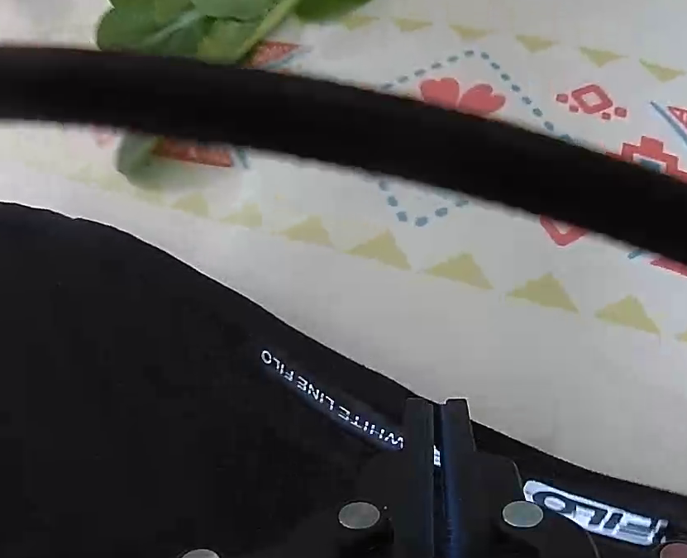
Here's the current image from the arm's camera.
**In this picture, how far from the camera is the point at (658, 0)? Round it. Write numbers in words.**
twenty-one centimetres

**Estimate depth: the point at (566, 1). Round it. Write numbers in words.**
twenty-three centimetres

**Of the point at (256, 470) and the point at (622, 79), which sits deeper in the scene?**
the point at (622, 79)

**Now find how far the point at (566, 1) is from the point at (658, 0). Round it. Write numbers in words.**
six centimetres

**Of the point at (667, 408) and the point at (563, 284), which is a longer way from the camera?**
the point at (563, 284)

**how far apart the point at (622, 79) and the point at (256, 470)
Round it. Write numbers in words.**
twenty-three centimetres

